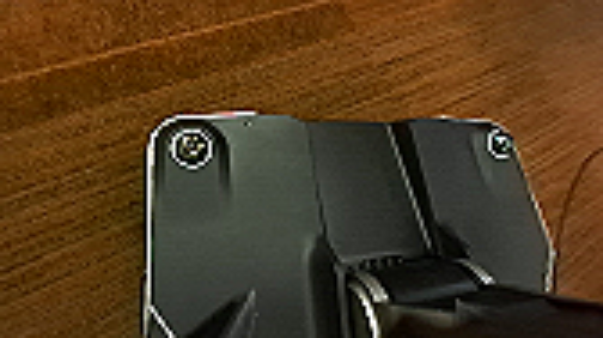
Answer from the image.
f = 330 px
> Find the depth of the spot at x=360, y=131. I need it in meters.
0.588
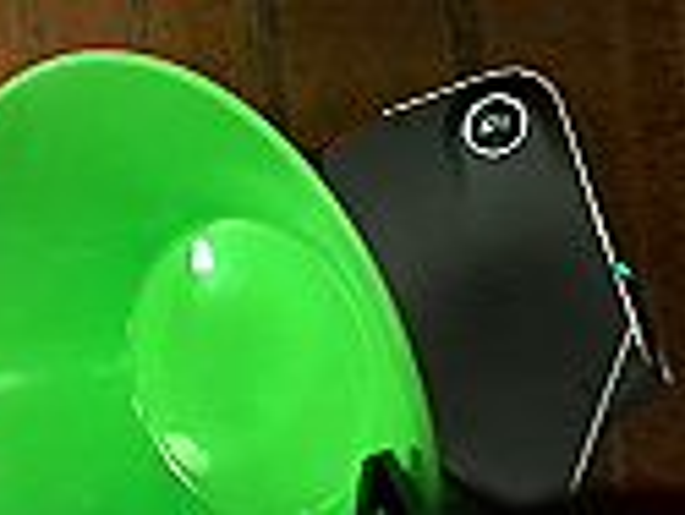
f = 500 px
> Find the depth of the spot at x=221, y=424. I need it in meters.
0.176
